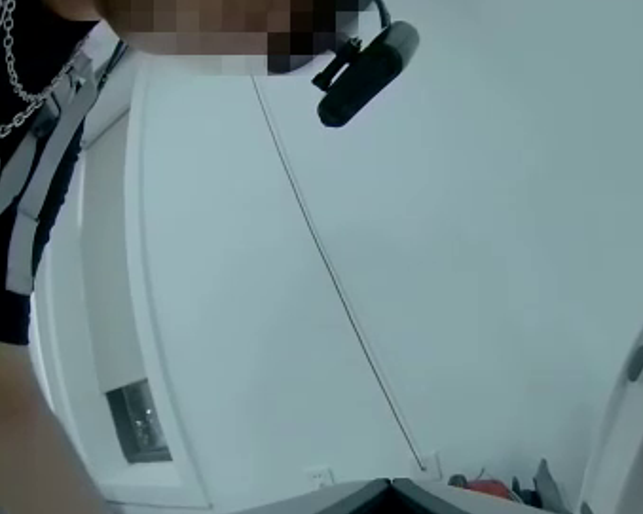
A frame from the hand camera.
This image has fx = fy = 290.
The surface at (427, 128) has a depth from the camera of 81.9 cm.
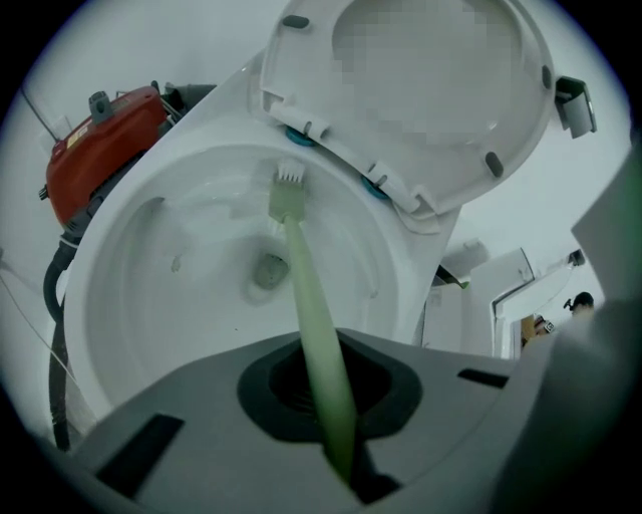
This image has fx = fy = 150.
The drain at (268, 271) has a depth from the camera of 33.4 cm.
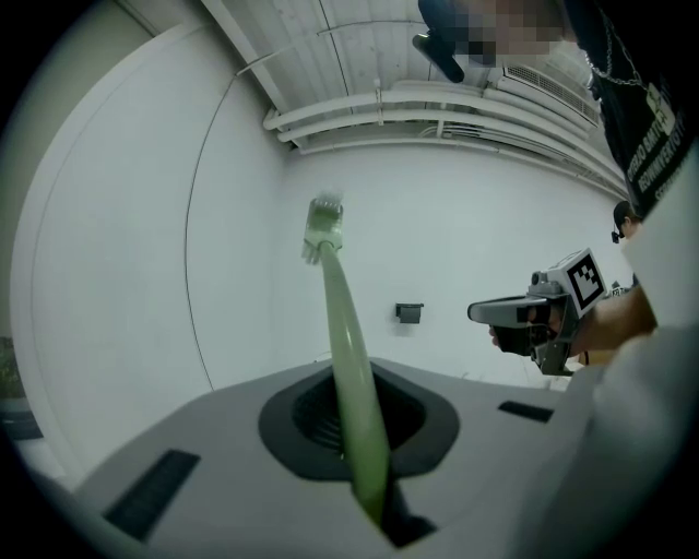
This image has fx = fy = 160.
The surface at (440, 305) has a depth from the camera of 102.4 cm.
